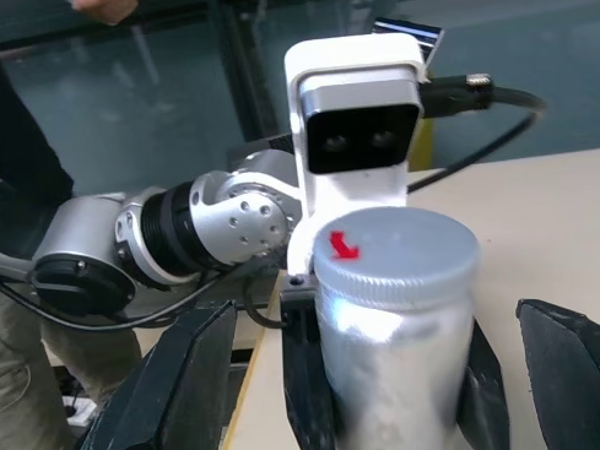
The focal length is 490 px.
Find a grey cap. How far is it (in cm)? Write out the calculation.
Location: (385, 258)
Edge pixels: (313, 258), (477, 258)
Size in pixels = 477 - 313 = 164 px
Physical size ~ 4.7 cm
Depth = focal length * physical size / size in pixels = 490 * 4.7 / 164 = 14.0 cm
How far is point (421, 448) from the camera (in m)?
0.163
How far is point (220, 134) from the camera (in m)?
1.229
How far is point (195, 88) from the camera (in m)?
1.158
